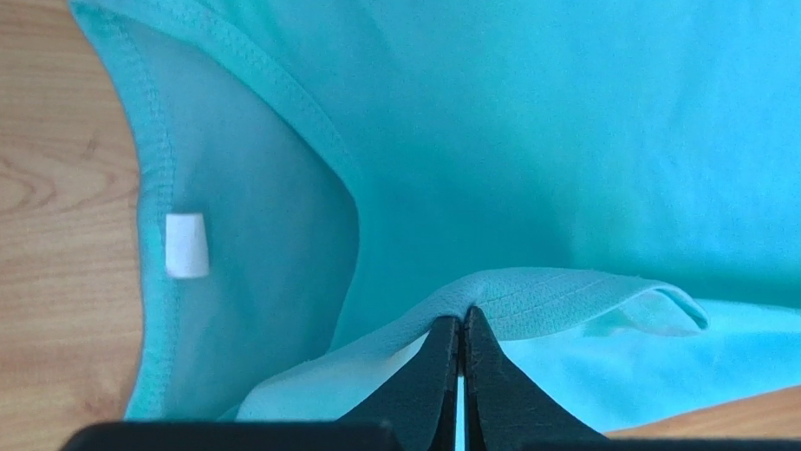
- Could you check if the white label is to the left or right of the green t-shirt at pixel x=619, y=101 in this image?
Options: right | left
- left
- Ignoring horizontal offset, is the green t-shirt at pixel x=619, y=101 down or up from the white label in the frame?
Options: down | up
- up
